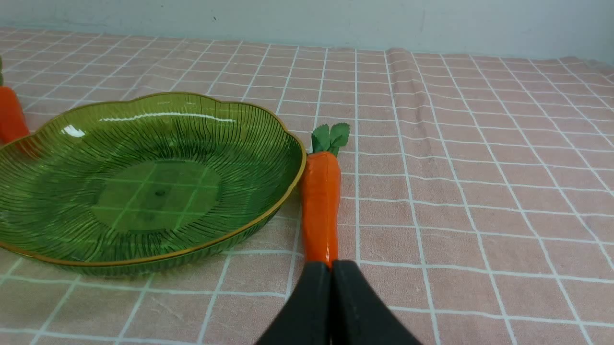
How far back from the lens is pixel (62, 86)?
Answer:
0.550m
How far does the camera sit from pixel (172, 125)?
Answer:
0.444m
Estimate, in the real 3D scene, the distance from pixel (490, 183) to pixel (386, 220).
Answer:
0.119m
